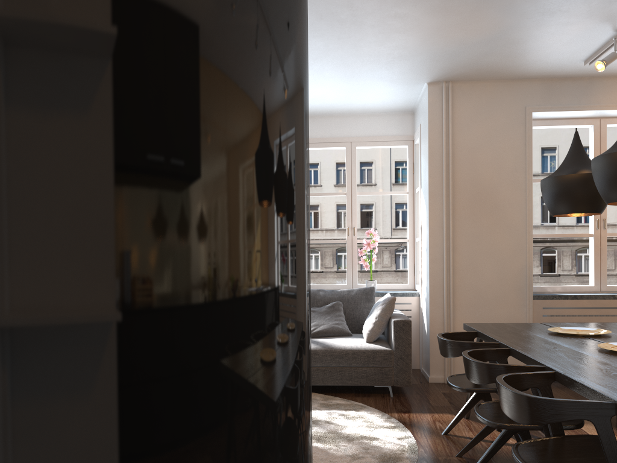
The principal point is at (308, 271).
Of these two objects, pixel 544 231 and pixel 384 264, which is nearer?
pixel 544 231

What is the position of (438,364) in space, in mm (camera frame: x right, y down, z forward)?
(1221, 868, 4987)

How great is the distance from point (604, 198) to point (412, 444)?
1763 mm

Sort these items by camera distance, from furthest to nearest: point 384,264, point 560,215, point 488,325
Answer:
point 384,264 → point 488,325 → point 560,215

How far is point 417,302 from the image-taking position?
18.4ft

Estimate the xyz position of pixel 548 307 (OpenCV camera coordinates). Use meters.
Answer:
(2.27, 0.34, 5.06)

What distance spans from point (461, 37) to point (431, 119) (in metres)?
1.05

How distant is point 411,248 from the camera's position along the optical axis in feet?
19.4

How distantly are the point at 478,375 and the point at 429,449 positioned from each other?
3.15ft

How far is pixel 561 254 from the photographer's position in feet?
157

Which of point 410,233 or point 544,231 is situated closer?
point 410,233

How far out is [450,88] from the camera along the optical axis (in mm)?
4897

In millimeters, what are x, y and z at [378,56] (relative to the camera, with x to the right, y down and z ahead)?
(562, -1732, 4303)

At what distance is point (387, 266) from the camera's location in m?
58.4

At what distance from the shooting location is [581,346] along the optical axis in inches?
110

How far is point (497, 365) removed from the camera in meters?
2.39

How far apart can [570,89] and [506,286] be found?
6.18 feet

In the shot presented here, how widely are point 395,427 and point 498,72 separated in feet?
10.5

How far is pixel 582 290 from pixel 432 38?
2809 mm

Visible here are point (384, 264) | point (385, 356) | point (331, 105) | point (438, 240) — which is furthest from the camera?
point (384, 264)

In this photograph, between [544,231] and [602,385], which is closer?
[602,385]

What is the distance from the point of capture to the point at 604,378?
80.1 inches

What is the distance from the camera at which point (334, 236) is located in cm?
6039
